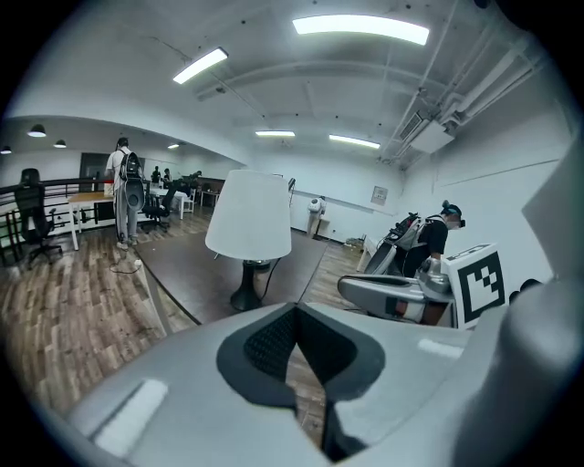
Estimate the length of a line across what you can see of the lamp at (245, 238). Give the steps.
Actual size: about 17.5 cm
Endpoints: (209, 227), (288, 252)
Size in pixels = sqrt((288 - 209)^2 + (252 - 227)^2) = 83 px
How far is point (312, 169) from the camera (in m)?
3.891
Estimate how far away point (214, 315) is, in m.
0.297
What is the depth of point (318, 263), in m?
0.768
